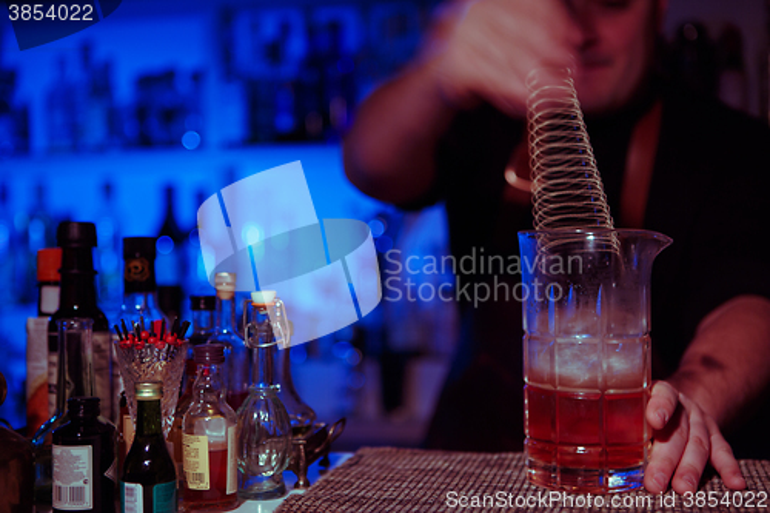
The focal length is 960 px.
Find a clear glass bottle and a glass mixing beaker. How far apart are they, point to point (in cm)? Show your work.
Clear glass bottle: pixel (264, 412), depth ≈ 69.1 cm
Glass mixing beaker: pixel (587, 355), depth ≈ 66.8 cm
Gap across the image ≈ 23.1 cm
Depth gap = 69.1 - 66.8 = 2.3 cm
Distance = √(gap across the image² + depth gap²) = √(23.1² + 2.3²) = 23.2 cm
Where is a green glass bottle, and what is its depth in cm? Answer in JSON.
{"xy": [148, 459], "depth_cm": 61.8}
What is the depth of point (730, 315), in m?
1.019
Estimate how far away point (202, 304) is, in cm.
75.9
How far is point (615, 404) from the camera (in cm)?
66.7
